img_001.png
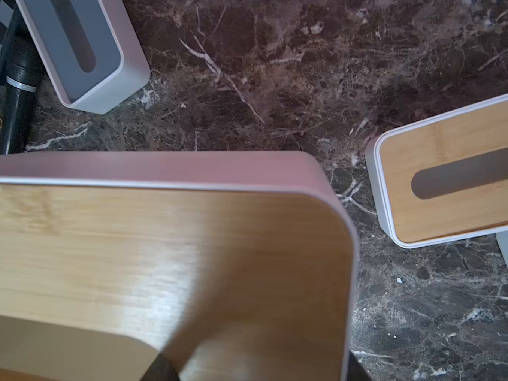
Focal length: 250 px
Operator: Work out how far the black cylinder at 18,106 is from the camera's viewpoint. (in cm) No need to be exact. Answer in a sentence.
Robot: I'd estimate 43 centimeters.
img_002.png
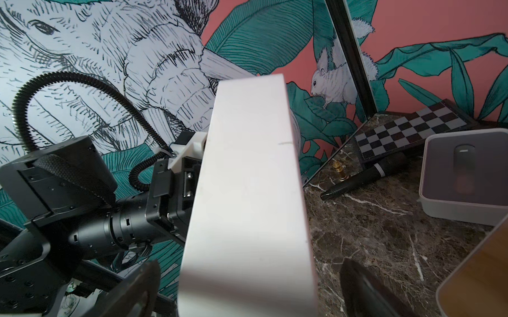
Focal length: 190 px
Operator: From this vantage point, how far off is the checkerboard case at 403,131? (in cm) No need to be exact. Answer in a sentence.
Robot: I'd say 54 centimeters.
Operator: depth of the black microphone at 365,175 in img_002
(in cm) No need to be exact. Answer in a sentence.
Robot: It's about 52 centimeters away.
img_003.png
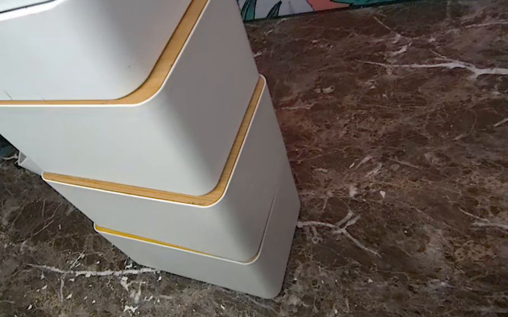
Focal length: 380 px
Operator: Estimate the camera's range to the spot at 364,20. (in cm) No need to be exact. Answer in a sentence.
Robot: The spot at 364,20 sits about 63 centimeters away.
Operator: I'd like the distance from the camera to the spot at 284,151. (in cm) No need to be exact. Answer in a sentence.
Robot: The depth is 39 centimeters.
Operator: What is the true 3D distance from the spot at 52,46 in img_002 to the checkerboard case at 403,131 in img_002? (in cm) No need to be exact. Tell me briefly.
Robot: Close to 85 centimeters.
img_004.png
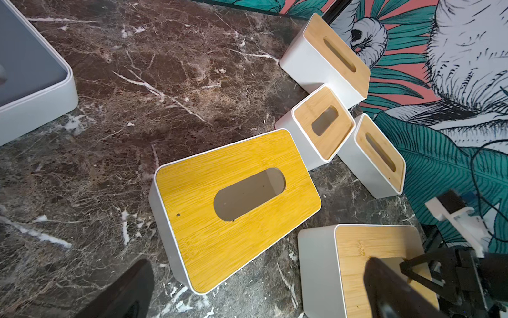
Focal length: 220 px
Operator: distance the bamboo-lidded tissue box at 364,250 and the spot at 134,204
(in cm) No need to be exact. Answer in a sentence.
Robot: I'd say 34 centimeters.
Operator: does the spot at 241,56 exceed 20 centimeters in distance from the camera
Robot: yes
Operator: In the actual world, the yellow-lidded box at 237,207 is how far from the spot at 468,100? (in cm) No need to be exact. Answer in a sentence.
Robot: I'd say 65 centimeters.
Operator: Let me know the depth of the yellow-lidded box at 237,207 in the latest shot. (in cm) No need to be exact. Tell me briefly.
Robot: About 26 centimeters.
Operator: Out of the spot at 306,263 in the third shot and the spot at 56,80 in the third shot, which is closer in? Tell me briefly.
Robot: The spot at 56,80 in the third shot.
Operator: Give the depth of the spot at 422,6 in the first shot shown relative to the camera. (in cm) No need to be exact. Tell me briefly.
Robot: Estimated at 31 centimeters.
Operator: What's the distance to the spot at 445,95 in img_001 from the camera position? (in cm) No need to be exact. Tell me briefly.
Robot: Estimated at 31 centimeters.
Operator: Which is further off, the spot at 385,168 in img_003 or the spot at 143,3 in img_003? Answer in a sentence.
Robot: The spot at 385,168 in img_003 is further.
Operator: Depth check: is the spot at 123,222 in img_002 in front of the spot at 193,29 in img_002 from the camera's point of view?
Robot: yes
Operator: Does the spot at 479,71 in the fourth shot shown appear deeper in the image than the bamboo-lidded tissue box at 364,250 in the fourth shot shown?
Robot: yes
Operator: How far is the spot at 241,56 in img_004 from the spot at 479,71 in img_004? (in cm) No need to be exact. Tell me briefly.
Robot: About 57 centimeters.
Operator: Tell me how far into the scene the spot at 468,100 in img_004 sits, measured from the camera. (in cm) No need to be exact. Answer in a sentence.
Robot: The camera is 53 centimeters from the spot at 468,100 in img_004.
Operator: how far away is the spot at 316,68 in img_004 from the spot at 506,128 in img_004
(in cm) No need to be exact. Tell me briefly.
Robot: 46 centimeters
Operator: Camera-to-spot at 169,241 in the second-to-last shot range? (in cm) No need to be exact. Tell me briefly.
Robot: 36 centimeters, roughly.
